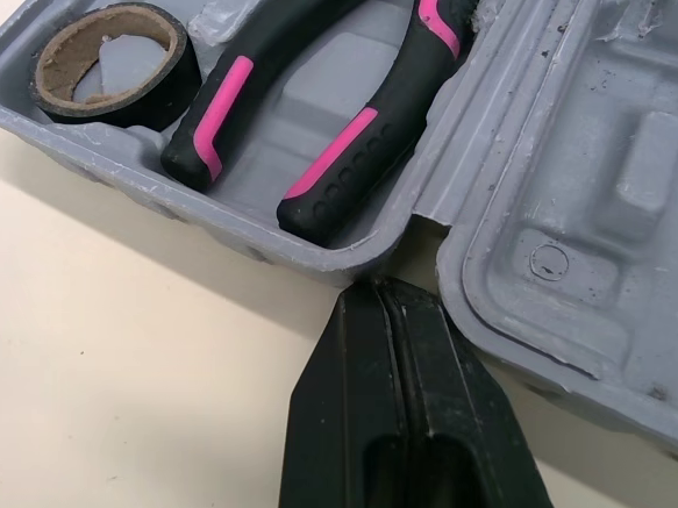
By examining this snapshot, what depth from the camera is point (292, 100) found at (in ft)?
0.357

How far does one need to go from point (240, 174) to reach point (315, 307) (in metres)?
0.037

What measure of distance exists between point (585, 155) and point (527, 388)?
49 millimetres

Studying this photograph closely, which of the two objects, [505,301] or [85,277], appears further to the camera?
[85,277]

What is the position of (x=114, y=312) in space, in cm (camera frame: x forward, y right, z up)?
(10.5, -5.2, -1.3)

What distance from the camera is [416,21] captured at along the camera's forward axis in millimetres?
105

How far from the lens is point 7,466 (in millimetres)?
95

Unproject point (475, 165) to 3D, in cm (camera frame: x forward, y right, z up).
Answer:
(9.0, 2.7, 1.7)

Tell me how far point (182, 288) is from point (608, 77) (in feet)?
0.356

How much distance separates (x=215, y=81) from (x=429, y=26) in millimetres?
51

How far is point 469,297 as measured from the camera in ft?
0.252

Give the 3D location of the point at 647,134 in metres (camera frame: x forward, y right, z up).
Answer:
(0.095, 0.065, 0.025)

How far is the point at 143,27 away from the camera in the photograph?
121 millimetres

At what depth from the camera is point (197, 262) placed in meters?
0.106

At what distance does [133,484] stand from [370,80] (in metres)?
0.102

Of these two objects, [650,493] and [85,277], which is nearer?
[650,493]

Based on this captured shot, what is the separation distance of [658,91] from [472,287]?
6.7cm

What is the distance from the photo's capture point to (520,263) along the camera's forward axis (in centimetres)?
9.2

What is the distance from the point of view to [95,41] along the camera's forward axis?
0.400 ft

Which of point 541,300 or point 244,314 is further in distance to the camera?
point 244,314

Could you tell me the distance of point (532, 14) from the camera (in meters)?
0.101
